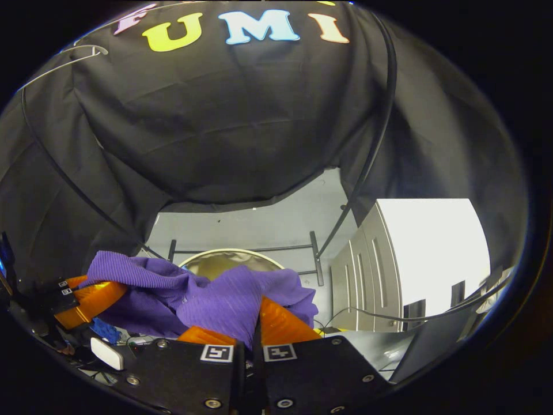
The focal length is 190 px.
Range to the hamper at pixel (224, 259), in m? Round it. 0.50 m.
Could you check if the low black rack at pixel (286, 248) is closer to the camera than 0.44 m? No.
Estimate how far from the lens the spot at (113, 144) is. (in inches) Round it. 28 in.
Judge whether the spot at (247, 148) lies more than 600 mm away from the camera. Yes.
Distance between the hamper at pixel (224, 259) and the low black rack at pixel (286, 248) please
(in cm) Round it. 52 cm.
